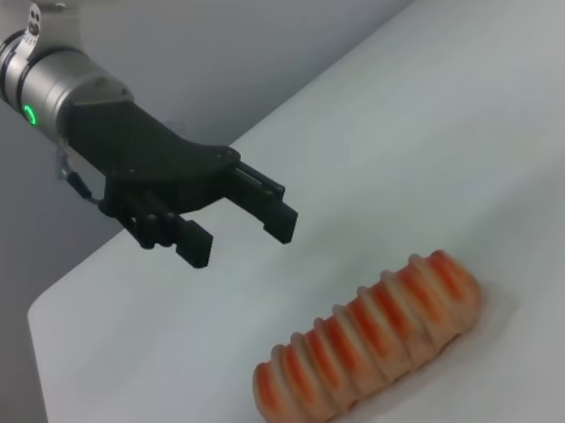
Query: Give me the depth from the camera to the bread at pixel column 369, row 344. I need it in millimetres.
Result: approximately 431mm
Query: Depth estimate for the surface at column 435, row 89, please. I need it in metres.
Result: approximately 0.714m
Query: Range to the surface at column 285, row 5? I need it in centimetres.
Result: approximately 89.8cm
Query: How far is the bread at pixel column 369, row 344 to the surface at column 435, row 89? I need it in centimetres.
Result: approximately 35.0cm
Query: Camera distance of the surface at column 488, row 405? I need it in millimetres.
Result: approximately 387mm
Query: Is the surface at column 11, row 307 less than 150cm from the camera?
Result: yes
